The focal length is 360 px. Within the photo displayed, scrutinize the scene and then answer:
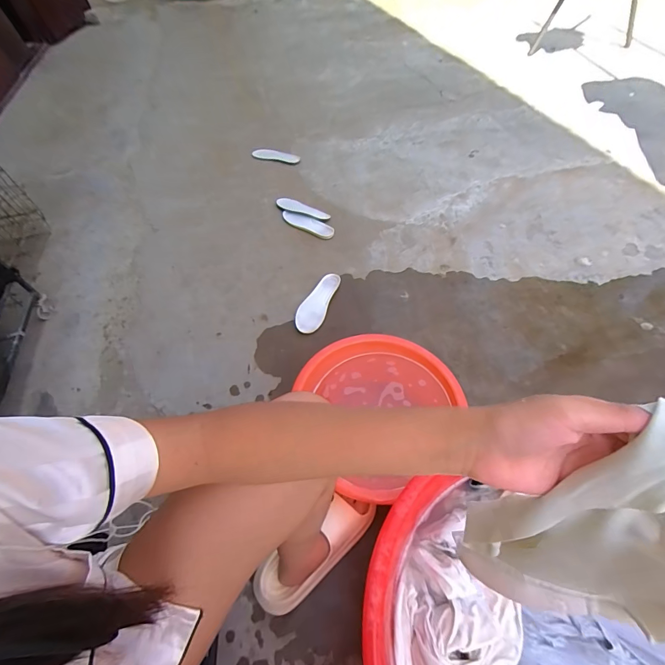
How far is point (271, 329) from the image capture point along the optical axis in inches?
39.94

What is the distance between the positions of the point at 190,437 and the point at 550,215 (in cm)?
143.4

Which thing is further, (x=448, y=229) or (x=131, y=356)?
(x=448, y=229)

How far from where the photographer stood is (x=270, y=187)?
1.504 metres

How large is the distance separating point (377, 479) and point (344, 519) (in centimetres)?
9.5

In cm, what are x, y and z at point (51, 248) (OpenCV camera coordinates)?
(-109.5, -32.9, 138.4)

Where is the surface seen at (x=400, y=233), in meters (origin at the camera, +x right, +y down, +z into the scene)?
(0.242, -0.350, 1.256)

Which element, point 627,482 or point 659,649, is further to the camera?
point 659,649

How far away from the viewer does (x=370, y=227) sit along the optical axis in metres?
1.274

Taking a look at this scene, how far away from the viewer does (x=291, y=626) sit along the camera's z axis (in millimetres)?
619

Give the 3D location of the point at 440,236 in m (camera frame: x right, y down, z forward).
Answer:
(0.374, -0.334, 1.234)

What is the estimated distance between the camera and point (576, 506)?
22.6 cm

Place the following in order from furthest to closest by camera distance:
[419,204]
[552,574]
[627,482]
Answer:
1. [419,204]
2. [552,574]
3. [627,482]

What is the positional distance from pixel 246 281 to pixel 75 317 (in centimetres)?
55.3

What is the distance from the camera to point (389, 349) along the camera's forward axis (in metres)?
0.838

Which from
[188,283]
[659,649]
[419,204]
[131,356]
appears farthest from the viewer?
[419,204]

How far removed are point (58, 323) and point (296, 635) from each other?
3.637 feet

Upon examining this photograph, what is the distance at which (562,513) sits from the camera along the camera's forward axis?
9.20 inches

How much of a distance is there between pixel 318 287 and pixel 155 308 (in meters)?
0.517

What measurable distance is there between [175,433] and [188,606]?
7.82 inches

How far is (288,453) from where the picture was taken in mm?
280

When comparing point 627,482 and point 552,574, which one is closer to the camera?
point 627,482

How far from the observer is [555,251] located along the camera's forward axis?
117.1cm
